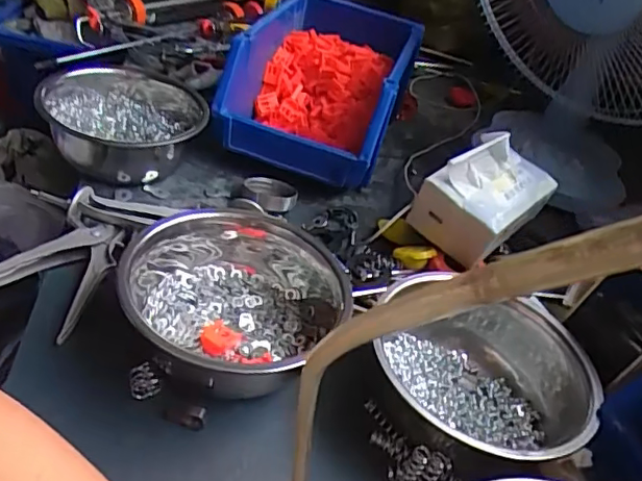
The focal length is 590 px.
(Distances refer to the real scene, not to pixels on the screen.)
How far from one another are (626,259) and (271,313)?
0.457 metres

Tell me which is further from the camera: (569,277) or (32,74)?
(32,74)

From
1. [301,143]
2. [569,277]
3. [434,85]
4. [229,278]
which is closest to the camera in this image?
[569,277]

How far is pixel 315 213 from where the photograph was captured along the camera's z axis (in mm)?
721

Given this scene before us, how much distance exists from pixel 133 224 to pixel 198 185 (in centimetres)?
15.2

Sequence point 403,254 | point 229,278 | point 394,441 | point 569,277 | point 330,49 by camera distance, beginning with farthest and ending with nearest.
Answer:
1. point 330,49
2. point 403,254
3. point 229,278
4. point 394,441
5. point 569,277

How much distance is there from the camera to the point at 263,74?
86.3 centimetres

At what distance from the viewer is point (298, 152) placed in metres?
0.714

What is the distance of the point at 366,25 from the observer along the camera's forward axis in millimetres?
944

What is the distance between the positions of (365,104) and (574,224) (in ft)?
1.044

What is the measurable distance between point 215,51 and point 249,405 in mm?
626

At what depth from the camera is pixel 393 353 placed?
1.726ft

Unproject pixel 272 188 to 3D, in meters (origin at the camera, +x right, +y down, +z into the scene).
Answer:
(-0.060, -0.063, 0.719)

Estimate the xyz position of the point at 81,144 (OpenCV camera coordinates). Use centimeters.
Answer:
(-27.4, -11.0, 66.4)

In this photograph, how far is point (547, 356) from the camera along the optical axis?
0.526m

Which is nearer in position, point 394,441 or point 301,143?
point 394,441

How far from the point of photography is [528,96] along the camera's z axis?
1120 millimetres

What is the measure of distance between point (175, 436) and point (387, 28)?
0.720m

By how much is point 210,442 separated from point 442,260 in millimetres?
305

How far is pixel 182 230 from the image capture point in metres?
0.535

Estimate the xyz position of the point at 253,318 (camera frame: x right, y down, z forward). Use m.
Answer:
(-0.062, 0.072, 0.541)

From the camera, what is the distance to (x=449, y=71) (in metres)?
1.153

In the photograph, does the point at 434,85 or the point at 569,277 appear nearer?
the point at 569,277
